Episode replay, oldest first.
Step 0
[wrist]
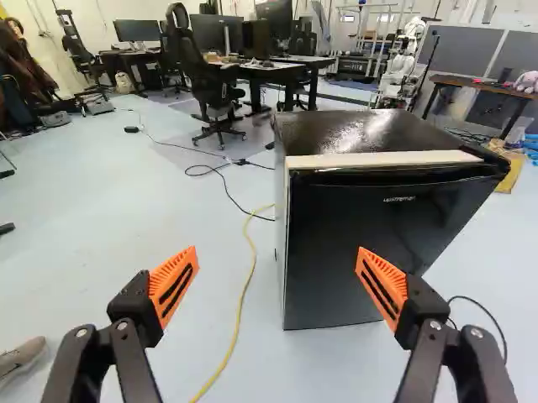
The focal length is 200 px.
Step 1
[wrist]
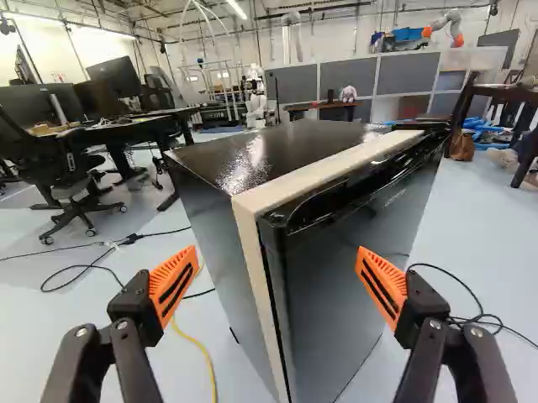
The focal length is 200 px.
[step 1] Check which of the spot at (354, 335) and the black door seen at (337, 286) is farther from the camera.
the spot at (354, 335)
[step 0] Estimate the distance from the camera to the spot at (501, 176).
0.4m
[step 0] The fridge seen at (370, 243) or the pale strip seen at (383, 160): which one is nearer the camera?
the pale strip
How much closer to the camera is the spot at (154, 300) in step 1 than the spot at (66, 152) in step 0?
2.2m
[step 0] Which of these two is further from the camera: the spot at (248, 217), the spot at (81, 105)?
the spot at (81, 105)
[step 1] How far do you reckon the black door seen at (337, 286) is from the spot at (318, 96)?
3.4m
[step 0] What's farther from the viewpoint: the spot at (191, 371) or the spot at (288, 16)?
the spot at (288, 16)
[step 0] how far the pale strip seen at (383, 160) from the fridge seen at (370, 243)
0.2m
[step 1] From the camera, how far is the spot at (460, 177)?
2.0m
